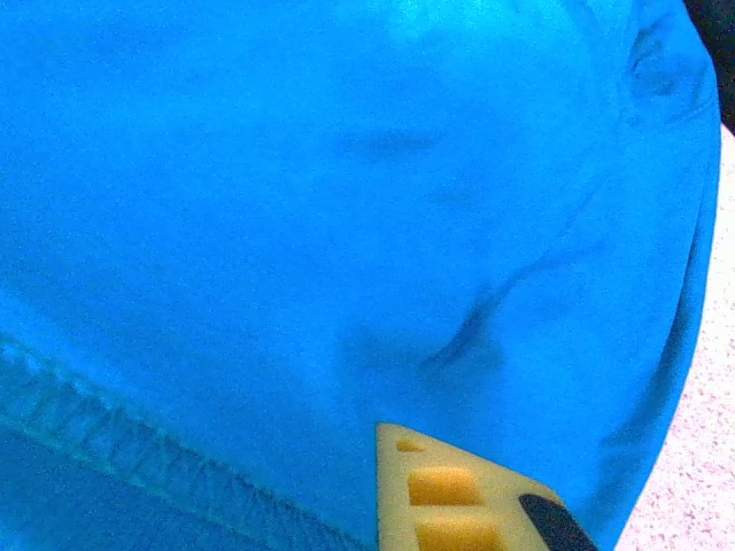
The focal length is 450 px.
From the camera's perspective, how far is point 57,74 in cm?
18.5

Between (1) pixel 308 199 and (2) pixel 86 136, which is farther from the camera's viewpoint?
(1) pixel 308 199

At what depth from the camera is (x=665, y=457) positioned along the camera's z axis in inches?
10.01

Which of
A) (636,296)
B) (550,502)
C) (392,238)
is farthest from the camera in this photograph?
(636,296)

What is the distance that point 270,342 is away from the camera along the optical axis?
8.01 inches

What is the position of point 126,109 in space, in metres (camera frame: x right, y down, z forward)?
(-0.108, -0.076, 0.198)

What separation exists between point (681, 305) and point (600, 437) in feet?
0.368

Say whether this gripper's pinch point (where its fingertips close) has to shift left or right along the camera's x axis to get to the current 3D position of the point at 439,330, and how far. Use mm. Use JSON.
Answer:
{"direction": "right", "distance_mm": 35}

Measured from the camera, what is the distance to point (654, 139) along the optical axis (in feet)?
1.024

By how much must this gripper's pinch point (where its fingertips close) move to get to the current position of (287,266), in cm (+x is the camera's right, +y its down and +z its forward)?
(-4.0, -4.1, 12.2)

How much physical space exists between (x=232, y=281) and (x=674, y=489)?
26.4 cm

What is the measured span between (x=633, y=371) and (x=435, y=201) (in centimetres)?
15.0

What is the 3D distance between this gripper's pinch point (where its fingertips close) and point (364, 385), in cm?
12.1

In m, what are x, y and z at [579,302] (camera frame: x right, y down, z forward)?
(0.125, 0.013, 0.265)

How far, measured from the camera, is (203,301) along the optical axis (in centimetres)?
19.6

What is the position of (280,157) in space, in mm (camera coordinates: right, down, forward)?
(-45, -62, 227)

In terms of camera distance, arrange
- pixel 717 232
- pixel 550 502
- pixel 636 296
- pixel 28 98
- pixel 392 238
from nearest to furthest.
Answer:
1. pixel 550 502
2. pixel 28 98
3. pixel 392 238
4. pixel 636 296
5. pixel 717 232

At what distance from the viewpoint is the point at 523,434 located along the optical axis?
23.0 cm

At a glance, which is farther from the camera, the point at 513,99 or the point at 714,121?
the point at 714,121

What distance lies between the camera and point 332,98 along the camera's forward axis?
0.805 ft

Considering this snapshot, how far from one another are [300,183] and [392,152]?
0.058 meters

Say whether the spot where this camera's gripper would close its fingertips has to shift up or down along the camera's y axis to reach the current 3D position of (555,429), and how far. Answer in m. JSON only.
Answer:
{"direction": "down", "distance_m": 0.044}

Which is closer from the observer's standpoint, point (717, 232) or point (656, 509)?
point (656, 509)

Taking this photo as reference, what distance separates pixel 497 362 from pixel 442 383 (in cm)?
3.5

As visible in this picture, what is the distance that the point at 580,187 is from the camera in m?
0.286

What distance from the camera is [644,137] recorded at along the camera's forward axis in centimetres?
31.0

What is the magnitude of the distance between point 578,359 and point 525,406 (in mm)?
45
